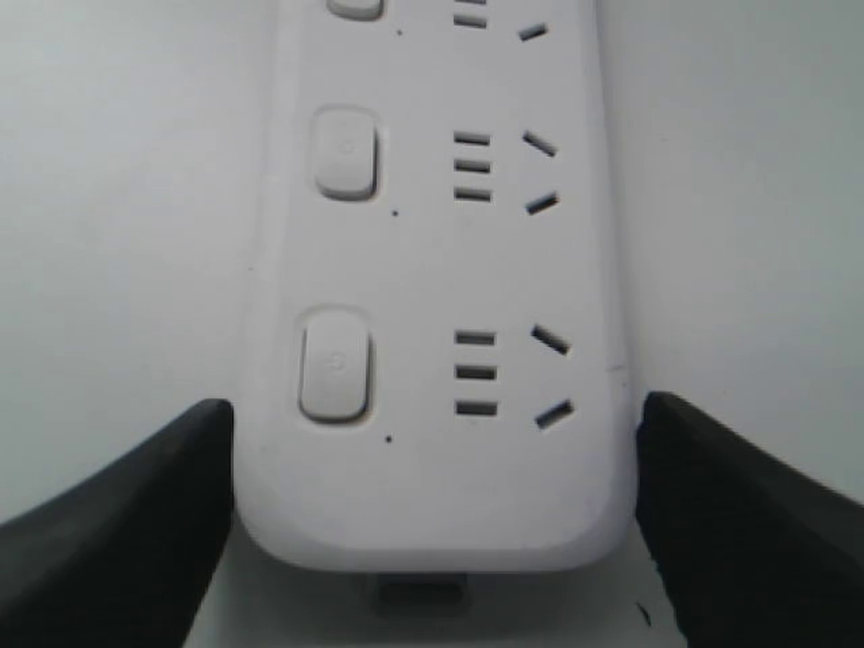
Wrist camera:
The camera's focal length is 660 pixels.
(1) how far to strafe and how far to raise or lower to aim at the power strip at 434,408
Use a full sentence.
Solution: Along its own axes, the gripper should go toward the power strip at 434,408 by 1 millimetre to the left and 12 millimetres up.
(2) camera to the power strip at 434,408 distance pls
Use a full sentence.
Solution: From the look of it, the power strip at 434,408 is 116 millimetres from the camera.
